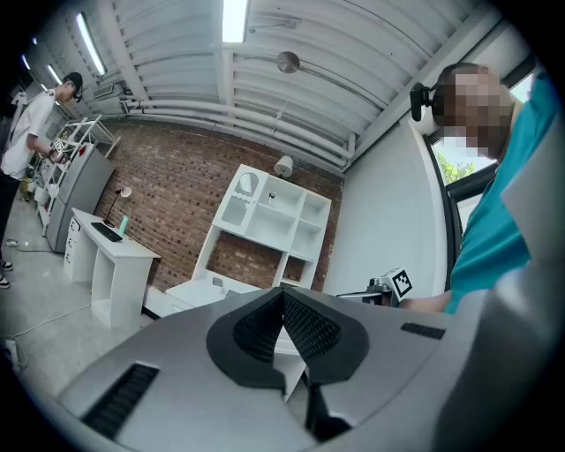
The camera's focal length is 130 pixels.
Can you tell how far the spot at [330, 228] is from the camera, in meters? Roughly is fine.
1.65 meters
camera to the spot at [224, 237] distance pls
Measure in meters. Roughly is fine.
1.36 meters
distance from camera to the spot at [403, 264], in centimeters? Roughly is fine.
70 centimeters
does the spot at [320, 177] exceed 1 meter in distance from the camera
yes
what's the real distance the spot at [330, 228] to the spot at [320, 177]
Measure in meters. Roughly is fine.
0.72 meters
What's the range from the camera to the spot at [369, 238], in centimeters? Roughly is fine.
111 centimeters
